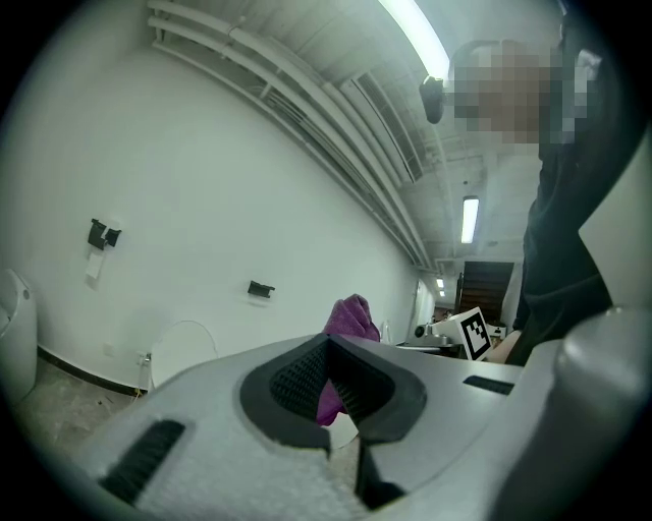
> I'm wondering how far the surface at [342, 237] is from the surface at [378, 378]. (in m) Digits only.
1.782
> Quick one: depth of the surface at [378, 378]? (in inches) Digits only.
2.5
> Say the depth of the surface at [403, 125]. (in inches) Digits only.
41.7
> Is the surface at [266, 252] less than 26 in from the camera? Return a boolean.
False
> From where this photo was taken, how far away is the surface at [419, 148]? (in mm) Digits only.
1301
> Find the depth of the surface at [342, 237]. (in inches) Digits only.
71.1
